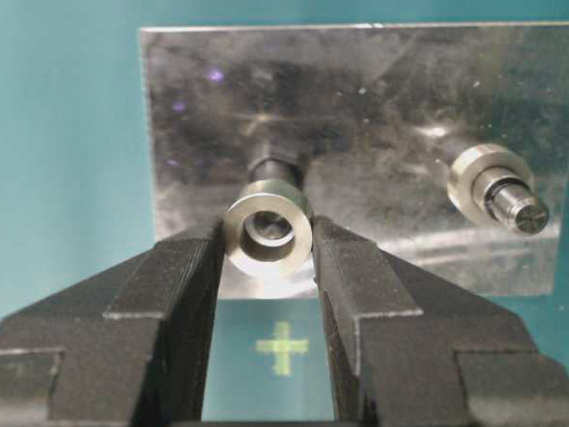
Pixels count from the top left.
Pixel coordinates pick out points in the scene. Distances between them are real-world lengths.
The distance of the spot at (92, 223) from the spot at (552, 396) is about 8.1 inches.
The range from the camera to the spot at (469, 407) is 3.0 inches.
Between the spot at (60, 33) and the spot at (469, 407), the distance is 8.0 inches.
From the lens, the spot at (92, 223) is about 9.8 inches away.
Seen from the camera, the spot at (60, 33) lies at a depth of 8.9 inches.
